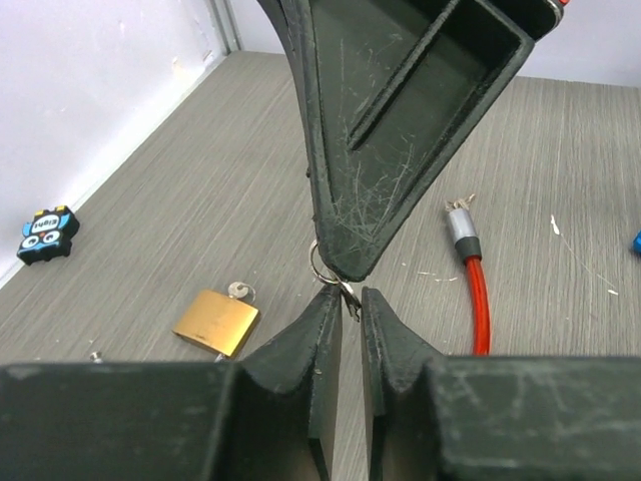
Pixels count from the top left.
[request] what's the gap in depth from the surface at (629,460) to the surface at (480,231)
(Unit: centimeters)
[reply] 41.4 centimetres
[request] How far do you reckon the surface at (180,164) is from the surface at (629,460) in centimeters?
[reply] 61.2 centimetres
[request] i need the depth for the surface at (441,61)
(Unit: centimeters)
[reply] 12.0 centimetres
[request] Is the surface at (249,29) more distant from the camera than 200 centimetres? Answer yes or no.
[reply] no
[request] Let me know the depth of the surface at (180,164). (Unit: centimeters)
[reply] 59.2 centimetres
